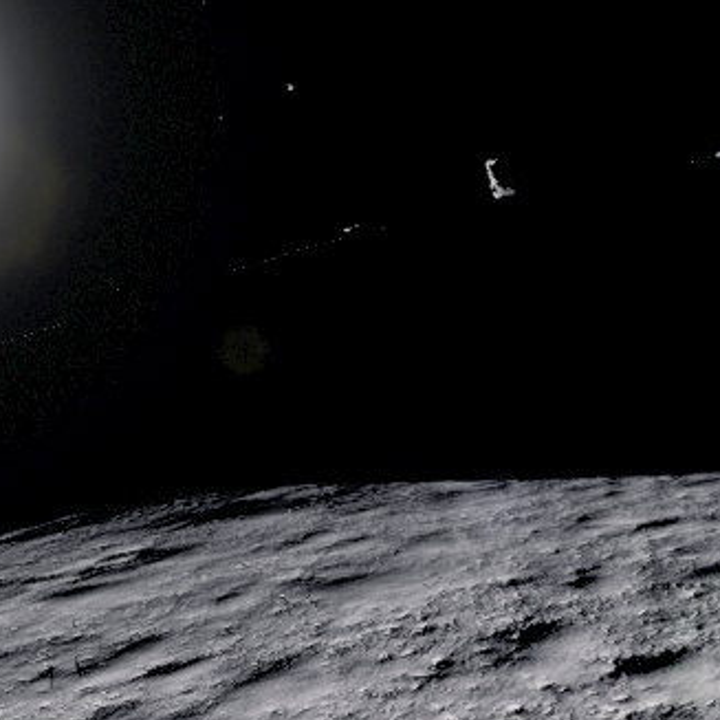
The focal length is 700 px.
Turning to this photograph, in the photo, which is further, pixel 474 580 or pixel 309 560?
pixel 309 560

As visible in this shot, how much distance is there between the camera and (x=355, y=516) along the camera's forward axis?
1183 centimetres

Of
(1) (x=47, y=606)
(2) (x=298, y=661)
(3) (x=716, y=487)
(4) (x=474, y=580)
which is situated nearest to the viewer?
(2) (x=298, y=661)

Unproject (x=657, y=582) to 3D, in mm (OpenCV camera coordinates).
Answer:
(2792, 2143, 6494)

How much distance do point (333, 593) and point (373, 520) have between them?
11.5 ft

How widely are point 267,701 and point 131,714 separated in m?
1.17

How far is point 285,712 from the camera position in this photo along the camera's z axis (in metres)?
4.93

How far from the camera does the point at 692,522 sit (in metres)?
8.43

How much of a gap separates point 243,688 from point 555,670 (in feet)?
8.17

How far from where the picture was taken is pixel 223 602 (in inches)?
322

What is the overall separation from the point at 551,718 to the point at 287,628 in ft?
11.0

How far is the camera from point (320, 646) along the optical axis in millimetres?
6223

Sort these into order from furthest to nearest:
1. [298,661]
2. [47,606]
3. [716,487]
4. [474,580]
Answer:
[716,487] > [47,606] > [474,580] > [298,661]

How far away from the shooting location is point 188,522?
44.3ft

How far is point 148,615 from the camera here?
8120 millimetres

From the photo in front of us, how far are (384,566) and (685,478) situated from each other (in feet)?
17.6

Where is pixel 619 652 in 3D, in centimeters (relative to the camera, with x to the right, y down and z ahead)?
(192, 220, 505)

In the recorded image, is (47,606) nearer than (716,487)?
Yes

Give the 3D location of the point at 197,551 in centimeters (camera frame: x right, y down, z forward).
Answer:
(-261, 315, 1102)

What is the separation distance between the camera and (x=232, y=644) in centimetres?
675

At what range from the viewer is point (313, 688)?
5.28 meters

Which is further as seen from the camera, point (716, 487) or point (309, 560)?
point (716, 487)

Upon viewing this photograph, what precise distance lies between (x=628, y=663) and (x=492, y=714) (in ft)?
3.77
